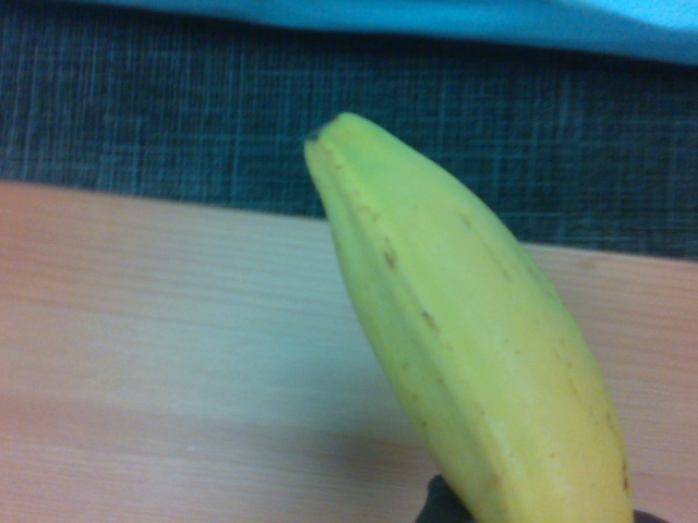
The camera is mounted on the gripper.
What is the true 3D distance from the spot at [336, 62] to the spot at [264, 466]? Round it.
0.14 m
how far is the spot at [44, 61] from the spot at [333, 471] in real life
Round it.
0.17 m
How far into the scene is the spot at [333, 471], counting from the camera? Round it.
0.21 m
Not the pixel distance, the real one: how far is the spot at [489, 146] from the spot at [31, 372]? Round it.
0.17 m
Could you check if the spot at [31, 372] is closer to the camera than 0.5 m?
Yes
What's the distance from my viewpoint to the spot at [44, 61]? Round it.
0.23 m
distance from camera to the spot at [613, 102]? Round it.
0.22 m
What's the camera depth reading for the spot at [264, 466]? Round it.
0.21 m
